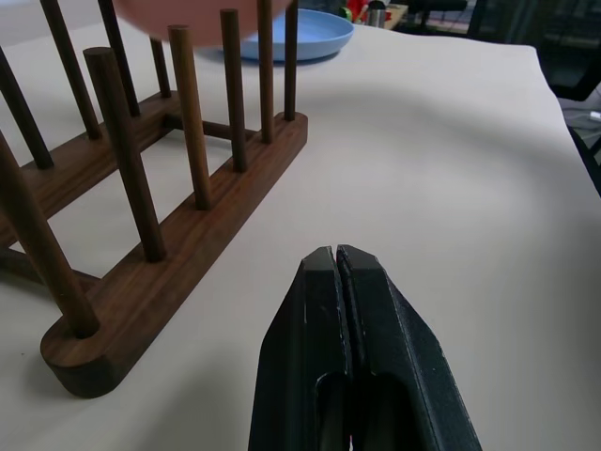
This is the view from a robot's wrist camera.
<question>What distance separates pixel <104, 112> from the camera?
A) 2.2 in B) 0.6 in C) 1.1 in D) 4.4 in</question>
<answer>D</answer>
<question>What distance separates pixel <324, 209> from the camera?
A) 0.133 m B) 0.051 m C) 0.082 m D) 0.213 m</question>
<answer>D</answer>
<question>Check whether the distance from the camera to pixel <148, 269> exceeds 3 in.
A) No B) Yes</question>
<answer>B</answer>
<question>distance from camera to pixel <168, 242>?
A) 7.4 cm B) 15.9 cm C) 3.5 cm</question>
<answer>B</answer>
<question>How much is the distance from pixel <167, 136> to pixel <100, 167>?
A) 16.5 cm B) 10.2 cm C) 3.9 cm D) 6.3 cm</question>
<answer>D</answer>
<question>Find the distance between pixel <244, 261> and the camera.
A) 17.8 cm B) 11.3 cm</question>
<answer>A</answer>
